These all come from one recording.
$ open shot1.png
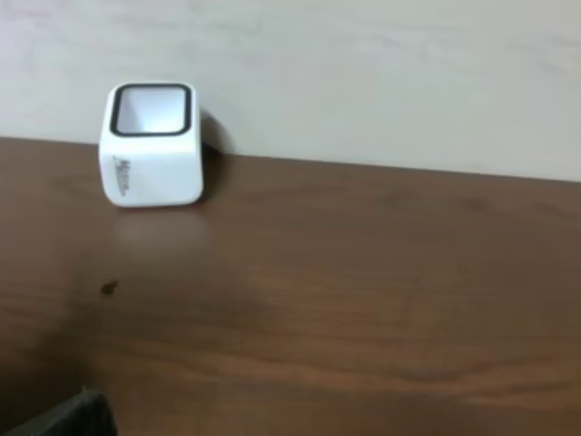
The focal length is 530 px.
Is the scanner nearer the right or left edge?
left
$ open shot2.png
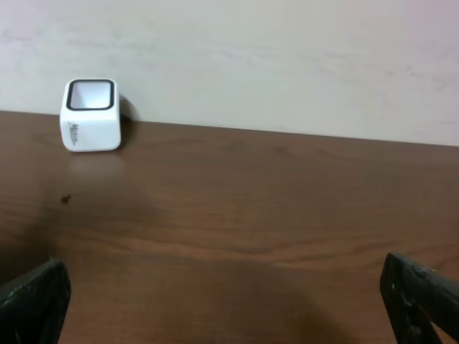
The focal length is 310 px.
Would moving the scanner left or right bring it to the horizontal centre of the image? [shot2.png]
right
